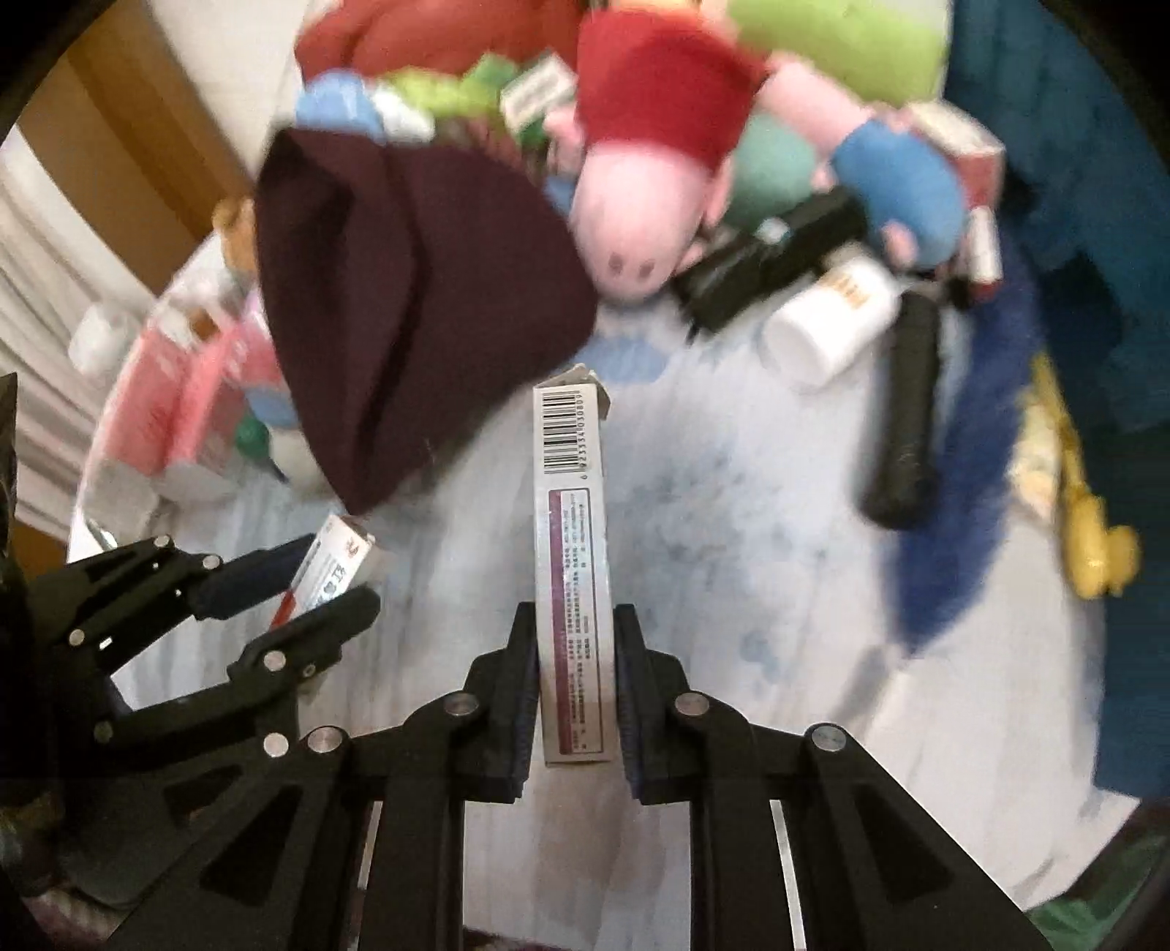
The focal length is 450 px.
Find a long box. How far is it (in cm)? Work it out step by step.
Pixel: (572, 579)
Endpoints: (534, 568), (608, 565)
Size in the image = sqrt((608 - 534)**2 + (568 - 565)**2) = 74 px
Actual size ~ 1.7 cm
Depth = focal length * actual size / size in the image = 450 * 1.7 / 74 = 10.3 cm
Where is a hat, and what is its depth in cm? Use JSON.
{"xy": [410, 308], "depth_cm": 15.1}
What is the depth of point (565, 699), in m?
0.094
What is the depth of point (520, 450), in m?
0.209
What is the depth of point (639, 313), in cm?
22.9
